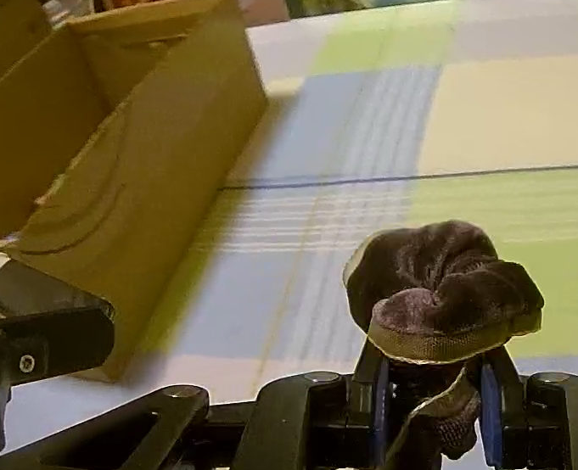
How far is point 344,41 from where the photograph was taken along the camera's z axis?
2.290 ft

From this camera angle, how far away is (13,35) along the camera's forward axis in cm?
140.2

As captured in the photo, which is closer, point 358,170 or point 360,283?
point 360,283

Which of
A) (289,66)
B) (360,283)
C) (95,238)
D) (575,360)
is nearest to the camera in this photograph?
(360,283)

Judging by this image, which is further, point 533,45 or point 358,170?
point 533,45

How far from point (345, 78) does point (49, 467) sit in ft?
1.959

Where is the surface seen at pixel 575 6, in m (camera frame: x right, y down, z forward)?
(0.312, -0.257, 0.623)

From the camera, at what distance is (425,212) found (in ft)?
1.500

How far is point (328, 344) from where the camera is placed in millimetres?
395

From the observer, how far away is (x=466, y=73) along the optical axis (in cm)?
57.9

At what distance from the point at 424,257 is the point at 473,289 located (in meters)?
0.021

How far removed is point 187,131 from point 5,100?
8.46 inches

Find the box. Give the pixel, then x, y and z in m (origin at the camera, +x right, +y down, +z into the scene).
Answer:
(163, 137), at (-0.096, -0.072, 0.469)

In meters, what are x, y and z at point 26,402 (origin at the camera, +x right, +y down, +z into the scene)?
(-0.198, 0.122, 0.431)

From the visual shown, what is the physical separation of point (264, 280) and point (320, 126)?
0.187m

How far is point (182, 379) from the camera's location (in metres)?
0.407

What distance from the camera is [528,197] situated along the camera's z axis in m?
0.436

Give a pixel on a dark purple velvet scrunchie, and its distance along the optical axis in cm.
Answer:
[443, 289], 12.1 cm

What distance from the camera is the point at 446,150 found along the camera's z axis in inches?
19.79
